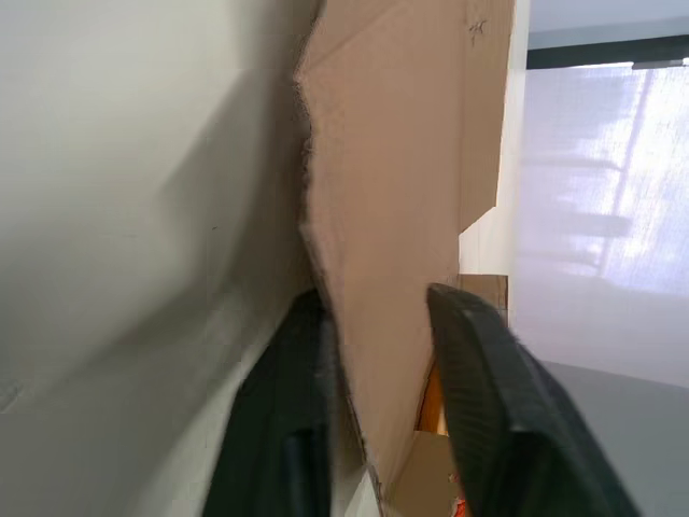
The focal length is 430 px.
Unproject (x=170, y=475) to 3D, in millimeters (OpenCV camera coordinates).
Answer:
(-33, 40, 78)

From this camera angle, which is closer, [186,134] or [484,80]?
[186,134]

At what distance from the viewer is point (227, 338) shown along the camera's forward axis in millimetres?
87

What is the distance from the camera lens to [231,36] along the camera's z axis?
0.253 feet

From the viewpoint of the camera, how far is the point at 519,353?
68mm

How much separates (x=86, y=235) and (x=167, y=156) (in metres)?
0.018

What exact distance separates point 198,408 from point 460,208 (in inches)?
10.07

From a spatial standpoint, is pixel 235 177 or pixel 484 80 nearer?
pixel 235 177

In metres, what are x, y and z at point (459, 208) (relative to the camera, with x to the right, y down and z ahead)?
(0.080, -0.036, 0.300)

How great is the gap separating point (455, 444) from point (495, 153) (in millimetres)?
254

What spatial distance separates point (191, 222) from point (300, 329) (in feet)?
0.089

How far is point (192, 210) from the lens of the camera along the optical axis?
0.075 meters

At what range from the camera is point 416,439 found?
0.682 feet

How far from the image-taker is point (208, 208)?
0.077 m

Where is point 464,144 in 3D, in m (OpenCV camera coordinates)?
(0.078, -0.076, 0.280)

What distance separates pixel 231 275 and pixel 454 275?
0.257 meters

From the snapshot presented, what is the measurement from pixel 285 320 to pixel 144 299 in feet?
0.077

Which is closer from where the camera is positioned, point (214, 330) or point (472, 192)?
point (214, 330)

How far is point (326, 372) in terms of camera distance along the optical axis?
2.69 inches

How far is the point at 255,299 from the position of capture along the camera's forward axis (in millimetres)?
92

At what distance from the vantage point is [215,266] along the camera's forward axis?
81mm
